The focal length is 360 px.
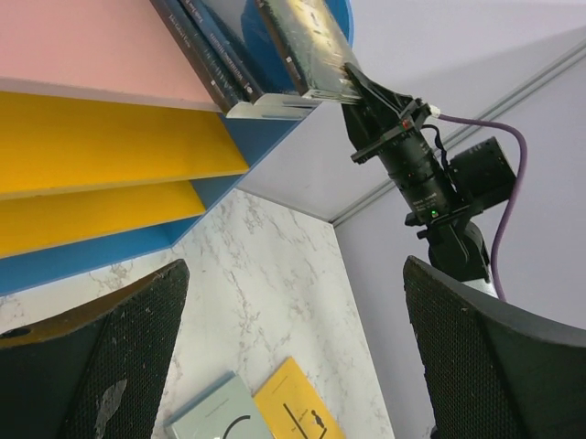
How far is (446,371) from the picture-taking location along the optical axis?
107mm

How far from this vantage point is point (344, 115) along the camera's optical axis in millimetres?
399

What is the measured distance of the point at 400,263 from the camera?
41.14 inches

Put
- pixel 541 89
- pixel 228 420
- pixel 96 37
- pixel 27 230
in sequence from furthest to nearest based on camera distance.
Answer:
pixel 541 89
pixel 228 420
pixel 27 230
pixel 96 37

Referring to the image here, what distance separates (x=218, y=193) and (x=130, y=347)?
0.540 m

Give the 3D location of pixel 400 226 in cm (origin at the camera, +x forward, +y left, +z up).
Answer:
(107.6, -30.7, -1.7)

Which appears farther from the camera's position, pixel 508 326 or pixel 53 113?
pixel 53 113

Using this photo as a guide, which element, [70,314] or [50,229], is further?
[50,229]

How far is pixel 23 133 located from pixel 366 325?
95.5cm

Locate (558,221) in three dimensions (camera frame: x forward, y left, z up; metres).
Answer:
(0.797, -0.585, -0.003)

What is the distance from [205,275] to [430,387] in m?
0.675

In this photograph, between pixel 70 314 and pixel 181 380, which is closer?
pixel 70 314

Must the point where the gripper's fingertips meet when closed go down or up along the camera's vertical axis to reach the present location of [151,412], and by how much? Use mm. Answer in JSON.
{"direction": "down", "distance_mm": 43}

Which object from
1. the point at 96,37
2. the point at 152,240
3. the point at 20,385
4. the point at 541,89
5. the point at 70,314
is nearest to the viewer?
the point at 20,385

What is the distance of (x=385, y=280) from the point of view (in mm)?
1068

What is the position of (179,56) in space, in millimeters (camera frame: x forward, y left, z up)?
(358, 119, 166)

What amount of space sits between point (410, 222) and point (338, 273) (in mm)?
653

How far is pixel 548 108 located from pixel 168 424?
105.0 centimetres

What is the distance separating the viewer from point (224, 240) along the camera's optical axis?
84.0cm

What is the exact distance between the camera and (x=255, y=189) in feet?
3.350

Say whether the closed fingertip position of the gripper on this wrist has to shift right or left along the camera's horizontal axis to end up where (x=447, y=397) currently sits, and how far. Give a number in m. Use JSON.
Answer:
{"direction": "right", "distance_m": 0.046}

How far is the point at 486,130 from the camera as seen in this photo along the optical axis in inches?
37.61

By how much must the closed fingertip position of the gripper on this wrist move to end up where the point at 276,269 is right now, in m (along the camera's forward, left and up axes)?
(0.764, 0.053, -0.106)

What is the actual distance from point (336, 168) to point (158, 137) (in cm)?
63.1

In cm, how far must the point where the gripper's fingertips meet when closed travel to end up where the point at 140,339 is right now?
6.5

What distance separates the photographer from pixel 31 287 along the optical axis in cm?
52.0

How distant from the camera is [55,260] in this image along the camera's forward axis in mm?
555
